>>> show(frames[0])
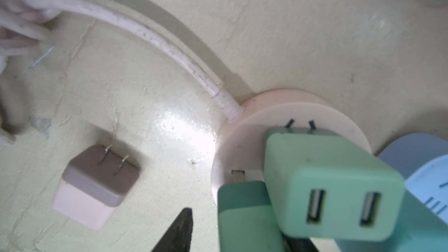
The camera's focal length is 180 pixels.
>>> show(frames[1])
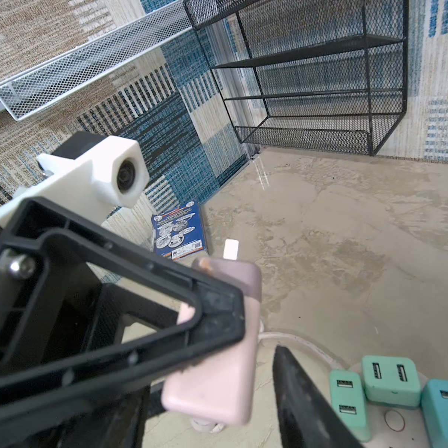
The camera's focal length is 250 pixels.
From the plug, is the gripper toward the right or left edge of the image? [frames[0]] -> left
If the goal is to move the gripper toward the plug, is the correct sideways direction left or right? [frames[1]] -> right
